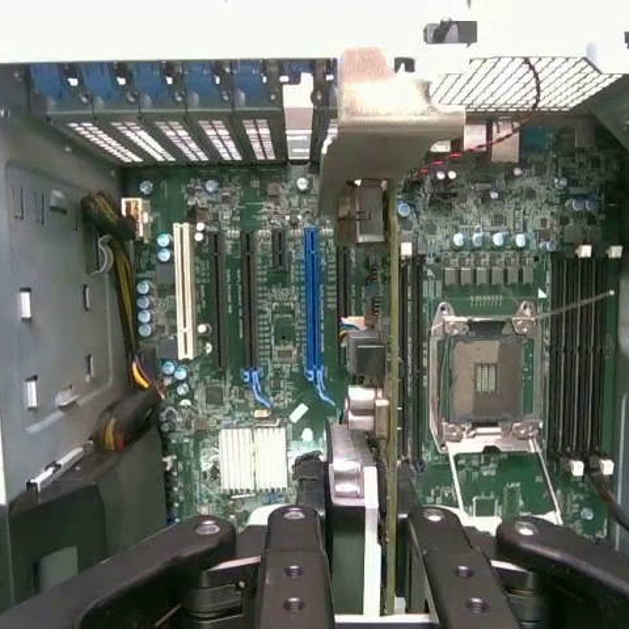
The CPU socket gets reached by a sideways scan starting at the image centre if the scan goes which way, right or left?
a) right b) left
a) right
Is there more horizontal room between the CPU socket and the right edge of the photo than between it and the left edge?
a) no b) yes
a) no
